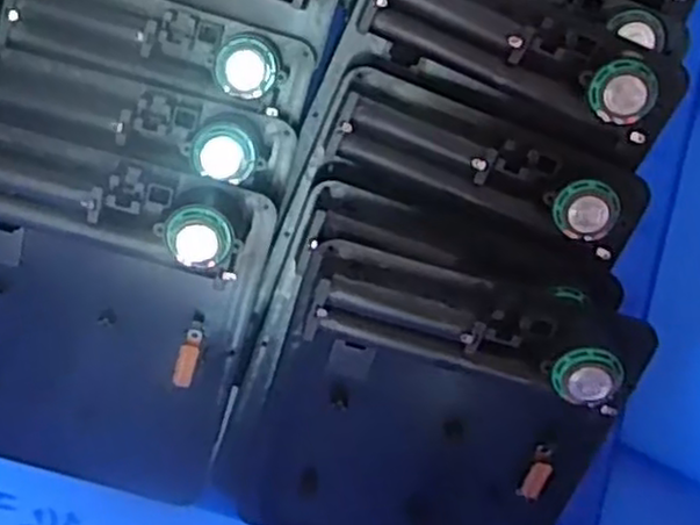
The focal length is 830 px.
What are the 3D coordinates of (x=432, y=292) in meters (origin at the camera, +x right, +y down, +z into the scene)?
(0.025, 0.009, 0.261)

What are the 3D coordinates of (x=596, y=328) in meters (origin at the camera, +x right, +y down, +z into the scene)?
(0.075, 0.020, 0.266)

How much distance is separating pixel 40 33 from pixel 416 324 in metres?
0.161

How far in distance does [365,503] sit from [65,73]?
7.48 inches

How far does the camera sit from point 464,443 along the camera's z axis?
0.296 m

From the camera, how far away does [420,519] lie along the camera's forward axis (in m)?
0.319

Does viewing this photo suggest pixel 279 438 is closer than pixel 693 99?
Yes

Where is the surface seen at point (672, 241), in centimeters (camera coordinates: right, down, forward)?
(12.4, -0.9, 33.2)

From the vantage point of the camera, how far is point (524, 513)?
1.027 ft

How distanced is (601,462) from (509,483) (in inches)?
2.19

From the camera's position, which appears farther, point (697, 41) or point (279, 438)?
point (697, 41)

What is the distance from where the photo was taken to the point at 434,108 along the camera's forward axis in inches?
11.02

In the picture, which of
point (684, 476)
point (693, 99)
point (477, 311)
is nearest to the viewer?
point (477, 311)

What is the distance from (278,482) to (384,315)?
9.5 centimetres

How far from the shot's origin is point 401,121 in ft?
0.904

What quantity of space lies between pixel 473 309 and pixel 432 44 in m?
0.087

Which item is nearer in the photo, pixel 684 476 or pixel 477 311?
pixel 477 311

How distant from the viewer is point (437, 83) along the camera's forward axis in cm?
28.2

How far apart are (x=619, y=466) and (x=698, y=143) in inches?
5.01

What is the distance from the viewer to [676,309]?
1.043ft

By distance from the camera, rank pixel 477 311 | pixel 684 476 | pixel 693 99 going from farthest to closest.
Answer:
pixel 693 99, pixel 684 476, pixel 477 311

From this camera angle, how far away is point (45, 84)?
0.271m

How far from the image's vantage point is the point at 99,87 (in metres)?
0.274
